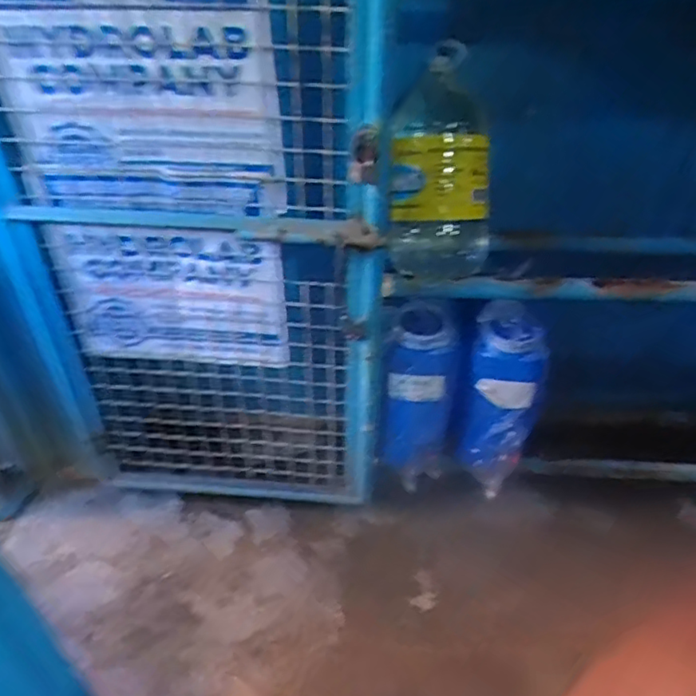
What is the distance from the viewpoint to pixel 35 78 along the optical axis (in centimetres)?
102.2

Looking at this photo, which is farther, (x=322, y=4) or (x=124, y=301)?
(x=124, y=301)

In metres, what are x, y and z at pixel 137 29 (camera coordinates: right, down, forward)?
(-0.330, -0.500, 0.968)

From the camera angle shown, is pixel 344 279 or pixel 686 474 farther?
pixel 686 474

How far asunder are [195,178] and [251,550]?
99.4cm

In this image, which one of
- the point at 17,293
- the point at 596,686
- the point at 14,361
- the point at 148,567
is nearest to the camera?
the point at 596,686

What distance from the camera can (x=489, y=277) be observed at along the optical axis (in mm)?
1271

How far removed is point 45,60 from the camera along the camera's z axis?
1002 millimetres

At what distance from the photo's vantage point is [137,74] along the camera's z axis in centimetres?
100.5

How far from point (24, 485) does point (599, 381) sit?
157.2cm

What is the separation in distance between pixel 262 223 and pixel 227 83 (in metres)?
0.25

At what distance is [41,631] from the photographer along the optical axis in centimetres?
50.8

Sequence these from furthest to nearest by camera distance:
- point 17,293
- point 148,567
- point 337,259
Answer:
point 148,567 → point 17,293 → point 337,259

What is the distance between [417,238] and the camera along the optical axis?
49.49 inches

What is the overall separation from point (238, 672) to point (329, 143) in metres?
1.15

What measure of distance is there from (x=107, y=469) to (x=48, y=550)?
24.3cm

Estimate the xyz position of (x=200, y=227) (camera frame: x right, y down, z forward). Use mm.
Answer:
(-281, -230, 1176)

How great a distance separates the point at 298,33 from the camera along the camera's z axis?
3.096 ft

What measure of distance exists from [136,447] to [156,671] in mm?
527

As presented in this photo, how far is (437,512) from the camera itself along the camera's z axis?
1.63 meters

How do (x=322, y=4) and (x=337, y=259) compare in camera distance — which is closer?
(x=322, y=4)

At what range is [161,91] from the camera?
1.02 m

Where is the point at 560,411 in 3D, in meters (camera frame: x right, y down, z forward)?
(0.565, 0.168, 1.639)
